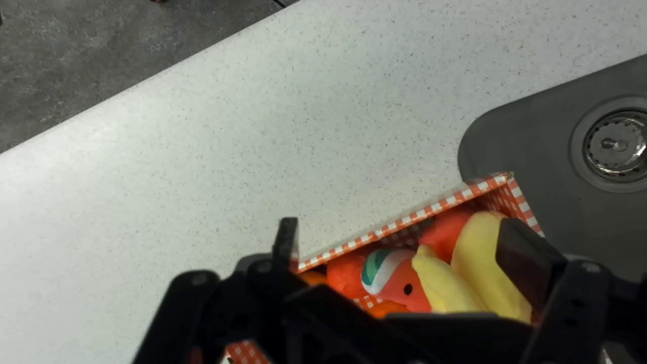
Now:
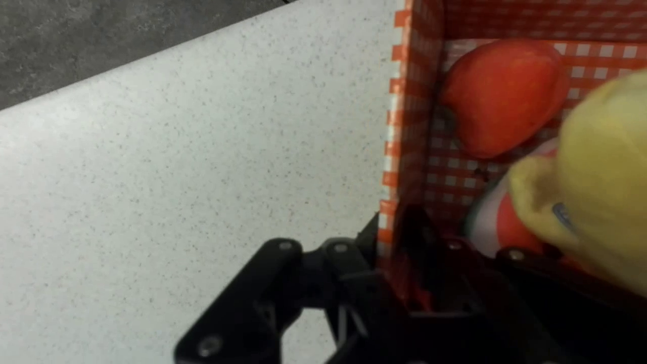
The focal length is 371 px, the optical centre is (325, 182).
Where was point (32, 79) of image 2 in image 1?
[59, 106]
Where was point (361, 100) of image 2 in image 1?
[351, 61]
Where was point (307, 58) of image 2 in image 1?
[311, 38]
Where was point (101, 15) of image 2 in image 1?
[117, 41]
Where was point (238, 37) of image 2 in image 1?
[263, 29]
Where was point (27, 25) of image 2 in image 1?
[51, 58]
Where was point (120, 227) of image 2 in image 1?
[187, 179]
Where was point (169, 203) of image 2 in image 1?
[223, 156]
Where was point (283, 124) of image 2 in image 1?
[300, 86]
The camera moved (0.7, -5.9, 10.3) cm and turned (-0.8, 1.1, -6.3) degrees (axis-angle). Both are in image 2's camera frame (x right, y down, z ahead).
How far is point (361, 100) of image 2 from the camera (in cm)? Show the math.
Same point in image 1: (351, 61)
Lens distortion: small
Without the rotation = (351, 61) rotated by (0.8, -1.1, 6.3) degrees = (357, 59)
Shift in y = 59 − 100 = -41 px
Pixels from centre = 59 − 182 = -123 px
Depth = (focal length × move down − pixels from centre × move ahead) ÷ shift = (371 × (-5.9) − (-123) × 10.3) ÷ (-41) = (-2188.9 − (-1266.9)) ÷ (-41) = -922 ÷ (-41) = 22.5 cm
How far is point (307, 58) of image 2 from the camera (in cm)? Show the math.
Same point in image 1: (311, 38)
Lens distortion: small
Without the rotation = (311, 38) rotated by (0.8, -1.1, 6.3) degrees = (320, 31)
Shift in y = 31 − 58 = -27 px
Pixels from centre = 31 − 182 = -151 px
Depth = (focal length × move down − pixels from centre × move ahead) ÷ shift = (371 × (-5.9) − (-151) × 10.3) ÷ (-27) = (-2188.9 − (-1555.3)) ÷ (-27) = -633.6 ÷ (-27) = 23.5 cm
